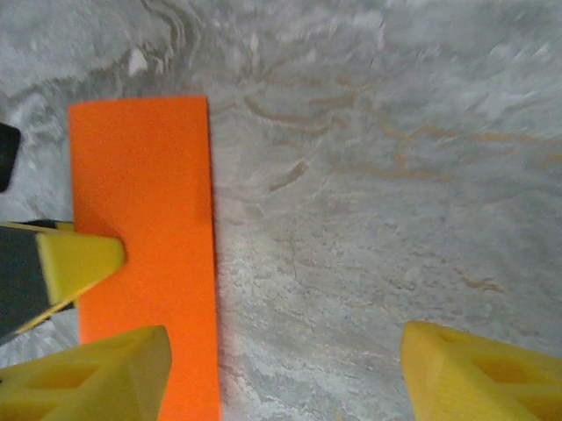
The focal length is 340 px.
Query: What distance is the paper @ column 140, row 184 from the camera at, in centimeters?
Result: 19.1 cm
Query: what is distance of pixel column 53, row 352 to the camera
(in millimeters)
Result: 342 mm
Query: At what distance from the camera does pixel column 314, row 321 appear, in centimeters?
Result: 16.1 cm
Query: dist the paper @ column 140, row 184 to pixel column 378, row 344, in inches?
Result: 5.8 in
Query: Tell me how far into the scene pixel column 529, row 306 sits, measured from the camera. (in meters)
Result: 0.112 m
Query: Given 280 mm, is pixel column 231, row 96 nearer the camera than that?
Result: yes
